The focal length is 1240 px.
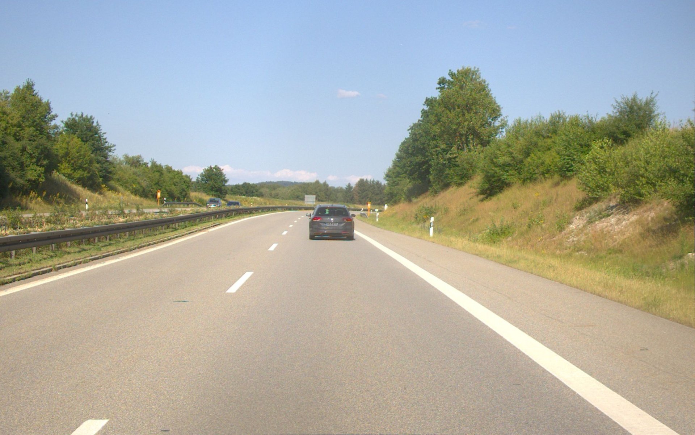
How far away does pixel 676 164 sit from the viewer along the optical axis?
33.7 meters

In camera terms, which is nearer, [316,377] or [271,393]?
[271,393]

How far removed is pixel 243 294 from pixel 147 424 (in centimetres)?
1125

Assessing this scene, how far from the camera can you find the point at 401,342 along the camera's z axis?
13393 mm

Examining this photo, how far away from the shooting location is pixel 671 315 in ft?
54.2

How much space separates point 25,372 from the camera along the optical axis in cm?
1092

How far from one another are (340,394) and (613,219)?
35703 millimetres

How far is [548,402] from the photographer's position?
371 inches

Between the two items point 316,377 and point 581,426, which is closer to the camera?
point 581,426

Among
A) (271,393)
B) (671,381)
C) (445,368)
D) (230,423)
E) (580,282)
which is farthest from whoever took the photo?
(580,282)

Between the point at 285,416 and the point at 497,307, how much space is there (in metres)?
9.46

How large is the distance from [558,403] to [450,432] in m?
1.48

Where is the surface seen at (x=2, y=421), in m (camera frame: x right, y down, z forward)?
(-2.36, 1.42, 8.55)

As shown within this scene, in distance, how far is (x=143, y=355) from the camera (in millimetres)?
12125

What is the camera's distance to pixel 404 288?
2160 centimetres

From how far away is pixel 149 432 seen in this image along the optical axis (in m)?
8.22

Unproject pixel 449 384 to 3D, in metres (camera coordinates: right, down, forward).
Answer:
(0.87, 1.41, 10.33)

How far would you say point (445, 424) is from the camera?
27.9 ft

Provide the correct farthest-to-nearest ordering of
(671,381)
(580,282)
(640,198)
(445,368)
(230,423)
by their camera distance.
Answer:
1. (640,198)
2. (580,282)
3. (445,368)
4. (671,381)
5. (230,423)

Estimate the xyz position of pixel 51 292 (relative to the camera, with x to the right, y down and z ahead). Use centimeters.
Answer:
(-475, 128, 2008)

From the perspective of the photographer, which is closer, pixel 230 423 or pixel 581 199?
pixel 230 423

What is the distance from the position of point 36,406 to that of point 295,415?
1.97 metres

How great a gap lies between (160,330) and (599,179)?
122 ft
